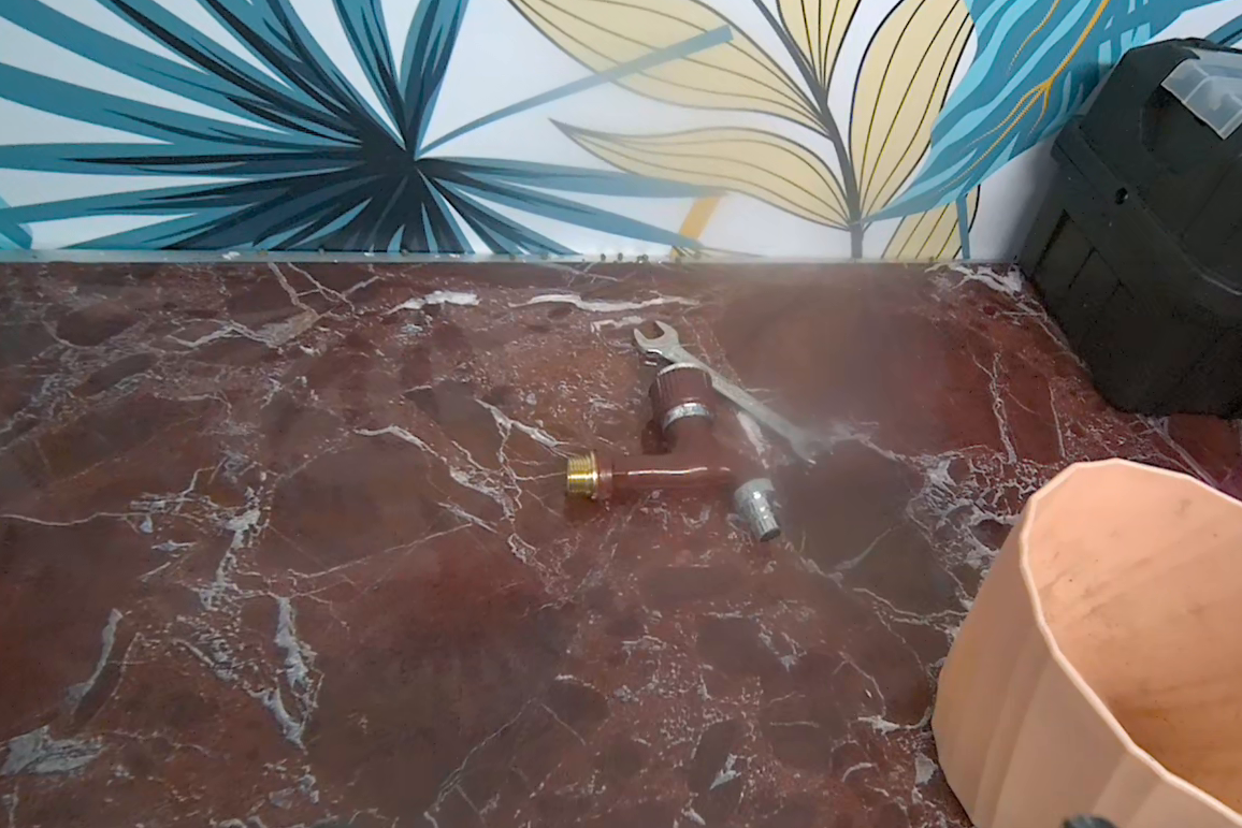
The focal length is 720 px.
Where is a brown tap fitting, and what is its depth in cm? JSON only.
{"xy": [696, 463], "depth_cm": 39.5}
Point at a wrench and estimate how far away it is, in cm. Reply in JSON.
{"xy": [775, 423], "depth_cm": 45.1}
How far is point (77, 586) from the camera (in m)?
0.314
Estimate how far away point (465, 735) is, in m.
0.304
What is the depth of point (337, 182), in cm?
47.7
